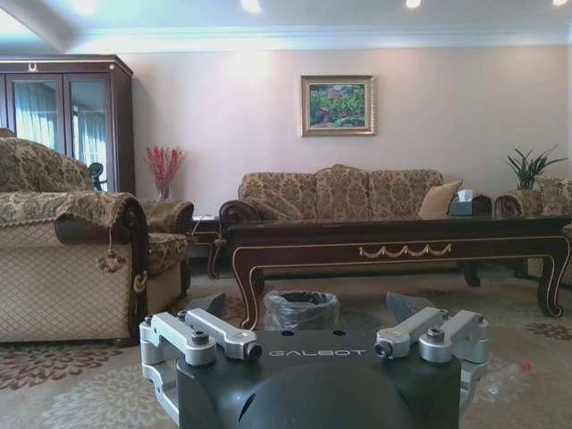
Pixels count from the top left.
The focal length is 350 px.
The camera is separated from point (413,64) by 148.5 in.
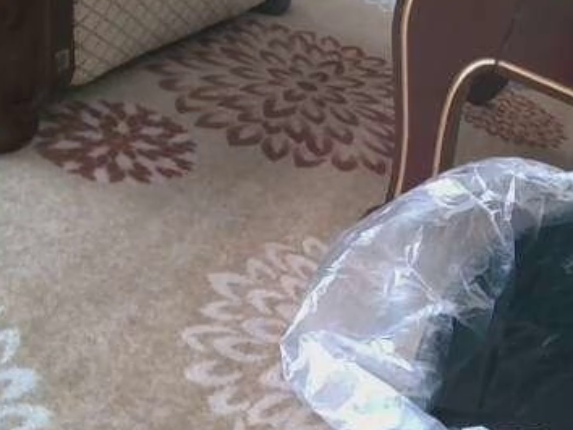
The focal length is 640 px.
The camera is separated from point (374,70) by 54.7 in.
